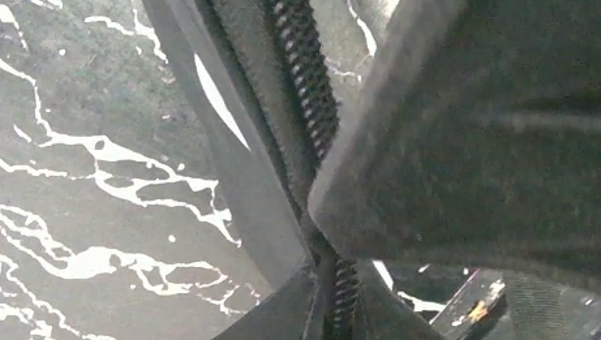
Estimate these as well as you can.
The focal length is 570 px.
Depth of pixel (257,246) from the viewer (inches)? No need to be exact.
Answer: 11 in.
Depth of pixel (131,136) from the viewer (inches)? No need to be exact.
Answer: 11 in.
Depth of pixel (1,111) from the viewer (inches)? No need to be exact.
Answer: 10 in.
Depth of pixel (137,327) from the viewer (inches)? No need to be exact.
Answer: 12 in.
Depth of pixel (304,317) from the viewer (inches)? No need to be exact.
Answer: 4 in.
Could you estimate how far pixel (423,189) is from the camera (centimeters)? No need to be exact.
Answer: 7 cm.
